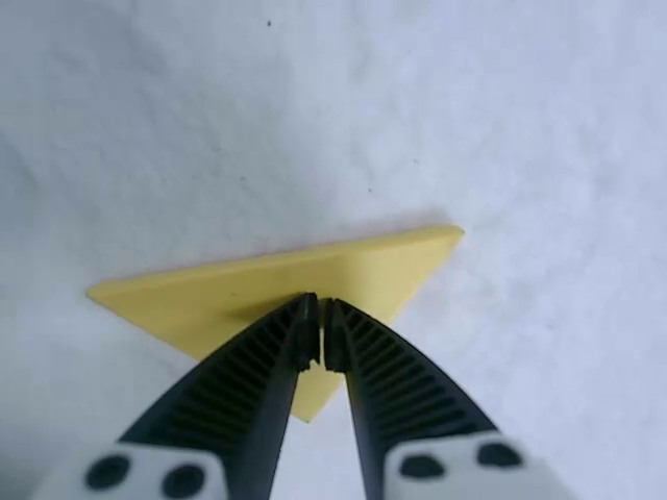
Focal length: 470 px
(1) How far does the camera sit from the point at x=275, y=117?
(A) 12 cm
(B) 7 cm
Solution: (A) 12 cm
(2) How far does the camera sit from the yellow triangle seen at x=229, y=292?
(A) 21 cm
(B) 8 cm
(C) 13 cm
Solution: (C) 13 cm
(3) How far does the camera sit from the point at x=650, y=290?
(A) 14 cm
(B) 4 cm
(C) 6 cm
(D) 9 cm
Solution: (A) 14 cm
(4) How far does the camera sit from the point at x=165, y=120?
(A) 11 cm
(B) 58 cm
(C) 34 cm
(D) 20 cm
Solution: (A) 11 cm
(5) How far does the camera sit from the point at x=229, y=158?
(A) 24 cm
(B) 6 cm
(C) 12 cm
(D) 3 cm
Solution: (C) 12 cm
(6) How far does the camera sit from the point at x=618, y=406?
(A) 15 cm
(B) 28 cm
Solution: (A) 15 cm
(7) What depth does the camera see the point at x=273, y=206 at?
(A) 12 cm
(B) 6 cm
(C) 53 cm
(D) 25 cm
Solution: (A) 12 cm
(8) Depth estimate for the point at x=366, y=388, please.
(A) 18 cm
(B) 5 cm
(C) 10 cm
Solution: (C) 10 cm
